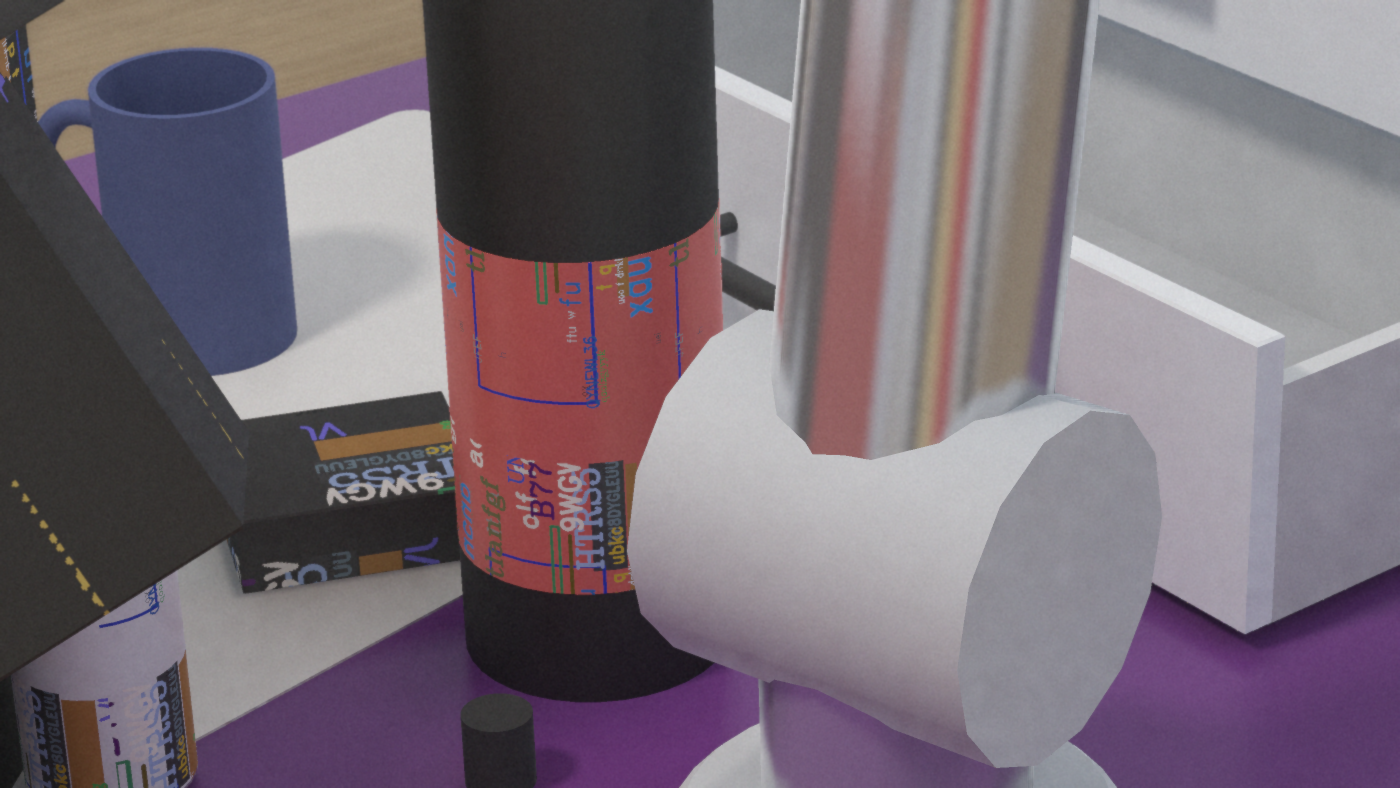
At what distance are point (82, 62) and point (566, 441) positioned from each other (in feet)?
7.761

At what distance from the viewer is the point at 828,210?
3.132 ft

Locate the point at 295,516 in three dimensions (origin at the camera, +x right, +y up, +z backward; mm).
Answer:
(-136, -41, -1234)

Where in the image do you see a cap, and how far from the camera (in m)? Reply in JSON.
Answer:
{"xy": [498, 742], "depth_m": 1.117}

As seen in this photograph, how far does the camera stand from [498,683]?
118.8cm

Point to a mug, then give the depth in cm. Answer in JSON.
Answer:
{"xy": [197, 193], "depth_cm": 135.5}

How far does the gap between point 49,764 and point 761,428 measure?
0.879ft

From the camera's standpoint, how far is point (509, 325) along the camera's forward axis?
44.11 inches

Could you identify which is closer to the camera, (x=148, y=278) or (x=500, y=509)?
(x=500, y=509)

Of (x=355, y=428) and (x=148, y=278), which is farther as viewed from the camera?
(x=148, y=278)

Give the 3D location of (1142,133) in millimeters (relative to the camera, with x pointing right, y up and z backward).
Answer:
(173, 102, -1437)

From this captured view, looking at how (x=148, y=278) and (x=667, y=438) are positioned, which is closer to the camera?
(x=667, y=438)

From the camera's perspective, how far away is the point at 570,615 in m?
1.162

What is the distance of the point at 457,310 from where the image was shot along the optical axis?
1.136m

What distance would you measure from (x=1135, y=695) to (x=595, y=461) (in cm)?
19.0

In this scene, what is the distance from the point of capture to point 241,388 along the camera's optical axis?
4.526ft

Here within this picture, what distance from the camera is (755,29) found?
1549 millimetres

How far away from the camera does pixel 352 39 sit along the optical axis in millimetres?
3447

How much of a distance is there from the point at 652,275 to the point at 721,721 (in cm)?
14.9
